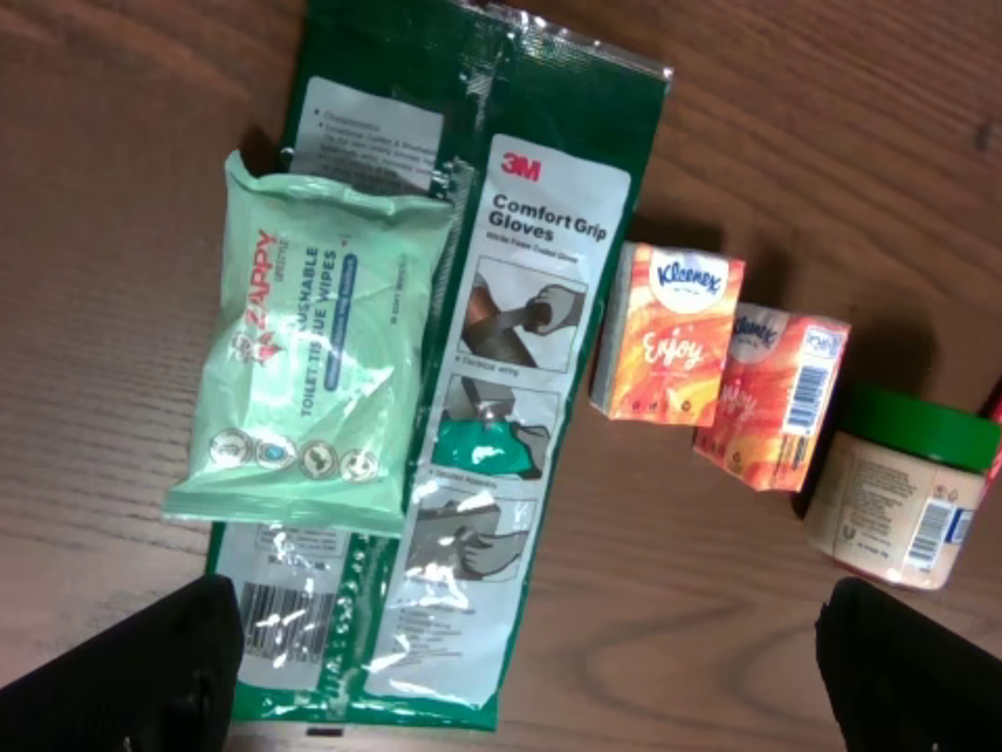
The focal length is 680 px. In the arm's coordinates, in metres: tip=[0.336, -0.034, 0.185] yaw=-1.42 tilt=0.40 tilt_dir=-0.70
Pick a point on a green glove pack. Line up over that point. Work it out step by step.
Green glove pack: pixel (470, 107)
Spot straight below the gripper: (387, 385)
Error right in the picture: about 0.036 m
Error up in the picture: about 0.101 m
Picture right, in the arm's axes = (cos(yaw), sin(yaw)) = (cos(-1.42), sin(-1.42)) = (0.150, -0.989)
Picture up, in the arm's axes = (-sin(yaw), cos(yaw)) = (0.989, 0.150)
Move = error right * picture right + error up * picture up = 0.036 * (0.150, -0.989) + 0.101 * (0.989, 0.150) = (0.105, -0.020) m
New position = tip + move = (0.336, -0.034) + (0.105, -0.020) = (0.441, -0.054) m
Distance to move = sqrt(0.105^2 + (-0.020)^2) = 0.107 m
Lined up before the move (within 0.02 m)? 0.107 >= 0.02, so no
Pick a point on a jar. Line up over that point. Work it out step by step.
Jar: pixel (911, 456)
Spot straight below the gripper: (387, 385)
Error right in the picture: about 0.225 m
Error up in the picture: about -0.040 m
Picture right, in the arm's axes = (cos(yaw), sin(yaw)) = (cos(-1.42), sin(-1.42)) = (0.150, -0.989)
Picture up, in the arm's axes = (-sin(yaw), cos(yaw)) = (0.989, 0.150)
Move = error right * picture right + error up * picture up = 0.225 * (0.150, -0.989) + (-0.040) * (0.989, 0.150) = (-0.006, -0.229) m
New position = tip + move = (0.336, -0.034) + (-0.006, -0.229) = (0.330, -0.263) m
Distance to move = sqrt((-0.006)^2 + (-0.229)^2) = 0.229 m
Lined up before the move (within 0.02 m)? 0.229 >= 0.02, so no
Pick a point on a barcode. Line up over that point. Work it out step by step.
Barcode: pixel (284, 615)
Spot straight below the gripper: (387, 385)
Error right in the picture: about -0.042 m
Error up in the picture: about -0.098 m
Picture right, in the arm's axes = (cos(yaw), sin(yaw)) = (cos(-1.42), sin(-1.42)) = (0.150, -0.989)
Picture up, in the arm's axes = (-sin(yaw), cos(yaw)) = (0.989, 0.150)
Move = error right * picture right + error up * picture up = -0.042 * (0.150, -0.989) + (-0.098) * (0.989, 0.150) = (-0.103, 0.027) m
New position = tip + move = (0.336, -0.034) + (-0.103, 0.027) = (0.233, -0.007) m
Distance to move = sqrt((-0.103)^2 + 0.027^2) = 0.106 m
Lined up before the move (within 0.02 m)? 0.106 >= 0.02, so no
